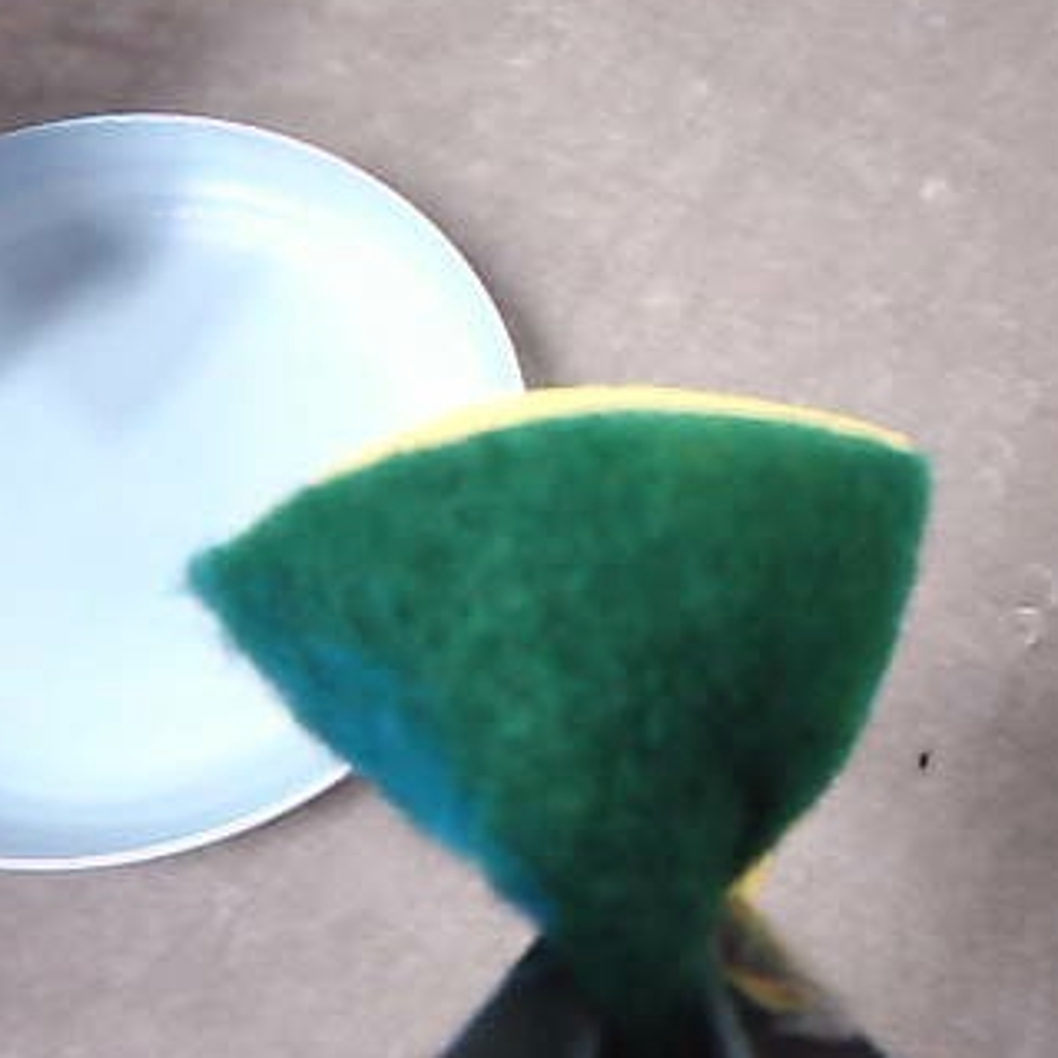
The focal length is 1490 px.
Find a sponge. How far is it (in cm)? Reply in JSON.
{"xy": [585, 618], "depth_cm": 10.0}
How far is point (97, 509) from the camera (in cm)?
37.4
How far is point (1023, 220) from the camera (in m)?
0.42
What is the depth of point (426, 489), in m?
0.10
